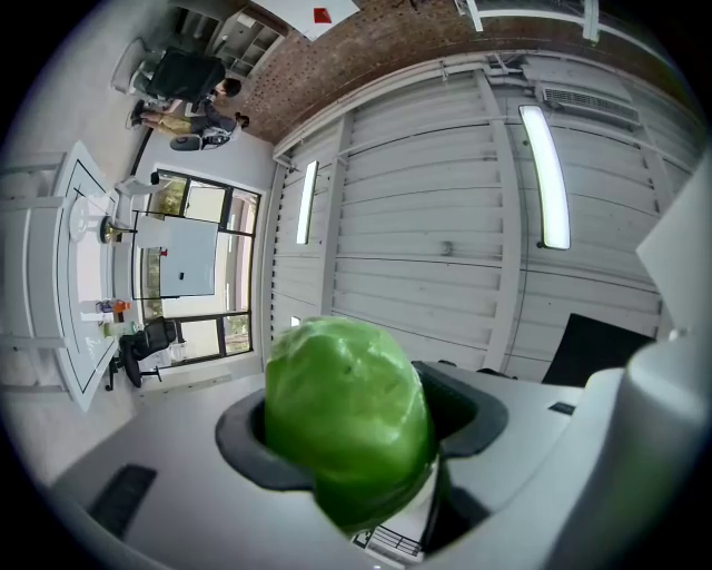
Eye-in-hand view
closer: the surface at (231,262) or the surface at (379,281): the surface at (379,281)
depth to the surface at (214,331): 254 centimeters
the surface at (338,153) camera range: 178 centimeters
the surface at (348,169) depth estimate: 195 centimeters
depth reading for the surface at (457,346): 128 centimeters
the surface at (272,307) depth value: 312 centimeters
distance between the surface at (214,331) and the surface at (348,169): 359 centimeters
